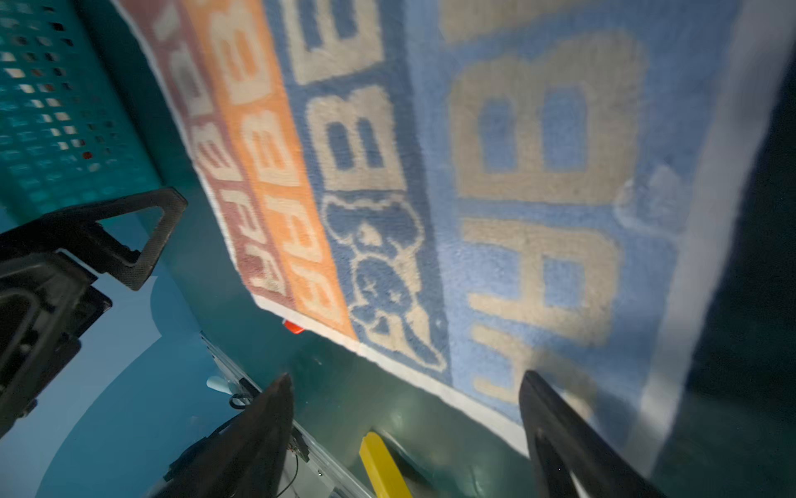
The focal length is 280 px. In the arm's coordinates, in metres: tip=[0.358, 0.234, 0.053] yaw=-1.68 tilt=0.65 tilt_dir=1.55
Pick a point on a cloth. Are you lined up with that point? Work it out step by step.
Cloth: at (474, 172)
Where the gripper would land if lowered vertically: (443, 327)
Offset right in the image ≈ 0.005 m
Offset up in the image ≈ 0.065 m
Image right, in the arm's axes = (cos(yaw), sin(yaw)) = (cos(-1.68), sin(-1.68)) = (-0.109, -0.994)
Image up, in the arm's axes = (-sin(yaw), cos(yaw)) = (0.994, -0.109)
Move = offset right × image right + offset up × image up = 0.005 × (-0.109, -0.994) + 0.065 × (0.994, -0.109) = (0.064, -0.012) m
New position = tip + move = (0.358, 0.234) + (0.064, -0.012) = (0.422, 0.222) m
Length of the move = √(0.064² + (-0.012)²) = 0.065 m
Lined up (within 0.02 m)? 0.065 ≥ 0.02, so no
